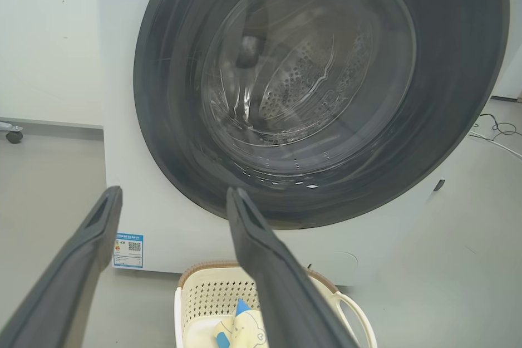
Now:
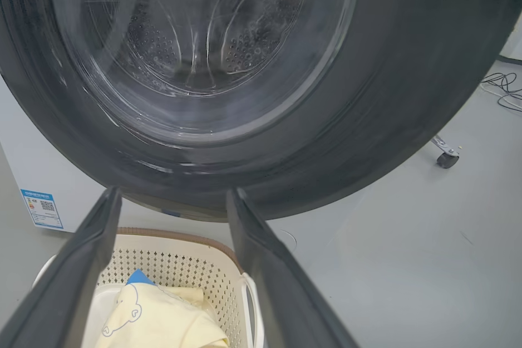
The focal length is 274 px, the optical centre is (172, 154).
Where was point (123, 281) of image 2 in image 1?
[215, 313]
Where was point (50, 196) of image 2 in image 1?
[140, 237]
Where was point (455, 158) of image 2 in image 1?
[442, 182]
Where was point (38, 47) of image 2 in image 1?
[181, 113]
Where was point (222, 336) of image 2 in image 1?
hidden
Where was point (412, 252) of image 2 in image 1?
[433, 265]
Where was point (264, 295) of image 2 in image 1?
on the gripper
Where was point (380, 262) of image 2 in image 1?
[412, 275]
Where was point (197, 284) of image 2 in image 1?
hidden
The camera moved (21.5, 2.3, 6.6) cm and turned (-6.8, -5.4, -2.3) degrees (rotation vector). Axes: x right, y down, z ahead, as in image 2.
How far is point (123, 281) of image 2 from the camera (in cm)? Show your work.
Same point in image 1: (215, 313)
Lens distortion: small
Without the rotation = (215, 313) rotated by (6.8, 5.4, 2.3) degrees = (233, 276)
Shift in x = 233 − 123 = 110 px
Pixels from centre = 233 − 172 = 61 px
Depth = (focal length × move right − pixels from centre × move ahead) / shift = (274 × 21.5 − 61 × 6.6) / 110 = (5891 − 402.6) / 110 = 5488.4 / 110 = 49.9 cm
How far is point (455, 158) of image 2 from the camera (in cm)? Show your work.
Same point in image 1: (442, 182)
Lens distortion: too large to triangulate
Estimated depth ≈ 85.7 cm
